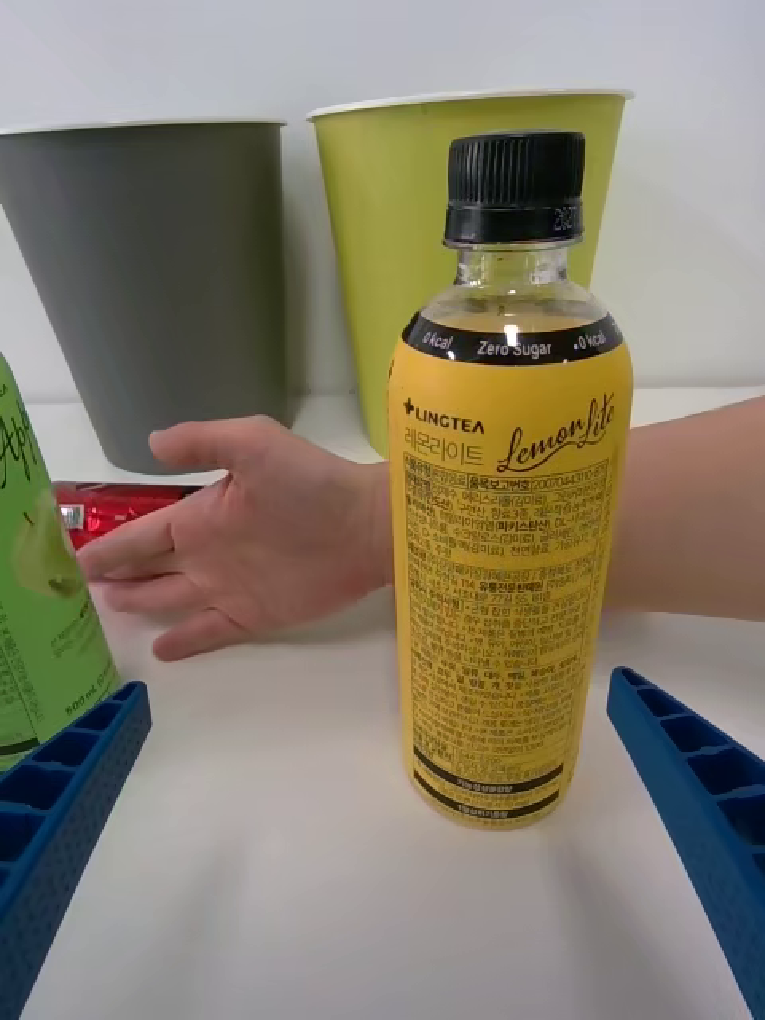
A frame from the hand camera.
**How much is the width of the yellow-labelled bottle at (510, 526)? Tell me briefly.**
About 0.058 m, judging by the image.

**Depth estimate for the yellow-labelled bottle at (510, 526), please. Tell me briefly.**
Approximately 0.150 m.

